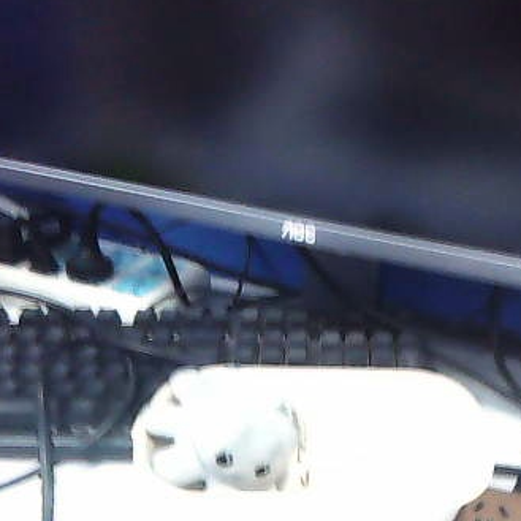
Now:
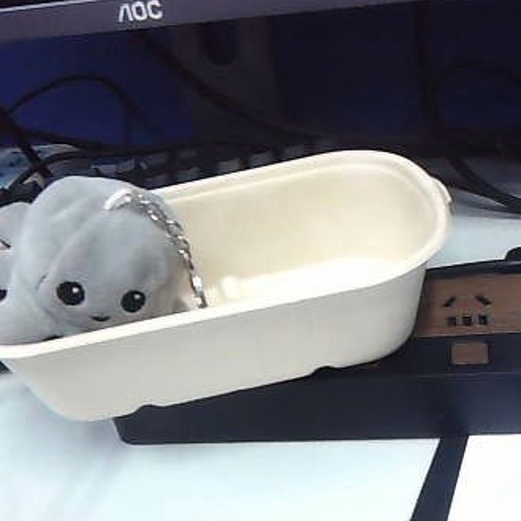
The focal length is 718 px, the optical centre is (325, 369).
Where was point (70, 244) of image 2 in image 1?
[232, 429]
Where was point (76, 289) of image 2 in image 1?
[229, 458]
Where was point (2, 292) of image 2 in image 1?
[171, 440]
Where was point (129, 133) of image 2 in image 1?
[247, 265]
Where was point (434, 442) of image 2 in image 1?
out of view
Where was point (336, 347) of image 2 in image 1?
out of view
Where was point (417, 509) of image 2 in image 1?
out of view
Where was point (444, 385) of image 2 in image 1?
out of view
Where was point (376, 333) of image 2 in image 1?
out of view
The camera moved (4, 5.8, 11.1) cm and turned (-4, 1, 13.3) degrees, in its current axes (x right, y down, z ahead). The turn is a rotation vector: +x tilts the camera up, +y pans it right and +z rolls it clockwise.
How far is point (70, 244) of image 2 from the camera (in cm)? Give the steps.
Same point in image 1: (232, 429)
Lens distortion: small
With the camera's turn undone = (232, 429) rotated by (4, -1, -13.3) degrees = (230, 400)
Disparity in x = 230 - 70 = 160 px
Pixels from centre = 230 - 325 = -95 px
Depth = (focal length * move right - pixels from centre * move ahead) / disparity = (718 * 4 - (-95) * 11.1) / 160 = (2872 - (-1054.5)) / 160 = 3926.5 / 160 = 24.5 cm
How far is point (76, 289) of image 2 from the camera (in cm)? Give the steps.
Same point in image 1: (229, 458)
Lens distortion: small
With the camera's turn undone = (229, 458) rotated by (4, -1, -13.3) degrees = (234, 429)
Disparity in x = 234 - 76 = 158 px
Pixels from centre = 234 - 325 = -91 px
Depth = (focal length * move right - pixels from centre * move ahead) / disparity = (718 * 4 - (-91) * 11.1) / 158 = (2872 - (-1010.1)) / 158 = 3882.1 / 158 = 24.6 cm
